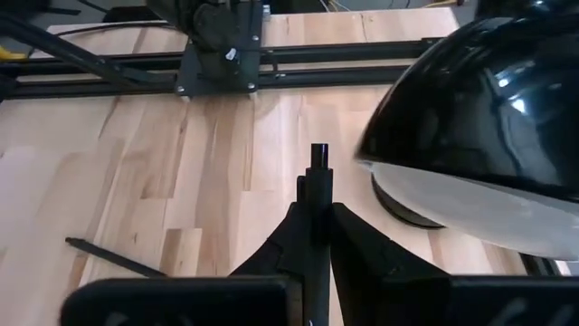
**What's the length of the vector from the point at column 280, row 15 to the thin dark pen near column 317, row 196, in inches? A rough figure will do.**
21 inches

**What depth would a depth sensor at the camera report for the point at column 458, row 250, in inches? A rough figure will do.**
13 inches

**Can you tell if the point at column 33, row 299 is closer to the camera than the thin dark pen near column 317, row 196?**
No

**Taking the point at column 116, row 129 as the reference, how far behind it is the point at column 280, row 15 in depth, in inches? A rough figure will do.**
4 inches

